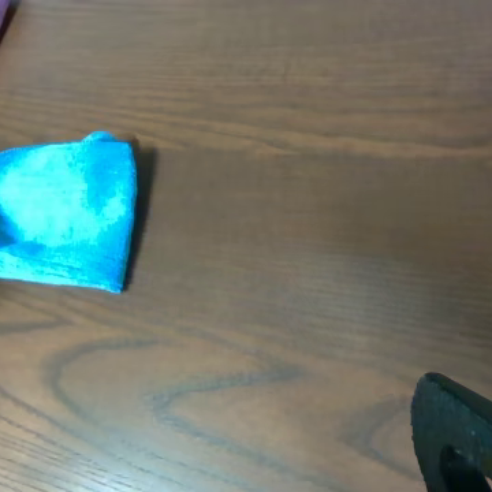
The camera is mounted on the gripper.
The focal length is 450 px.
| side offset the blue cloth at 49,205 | left by 129 mm |
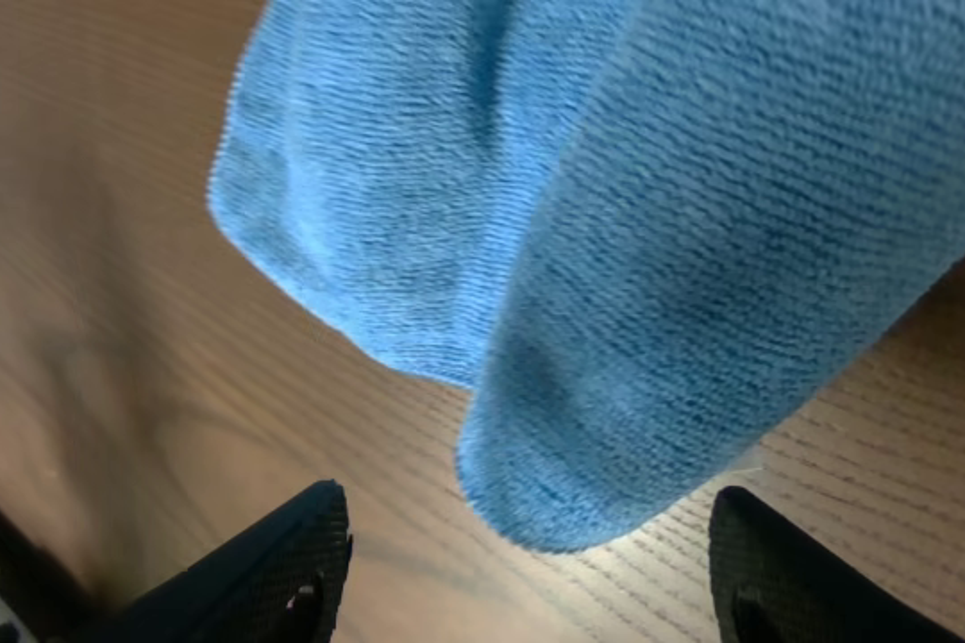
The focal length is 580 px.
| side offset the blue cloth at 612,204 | right by 14 mm |
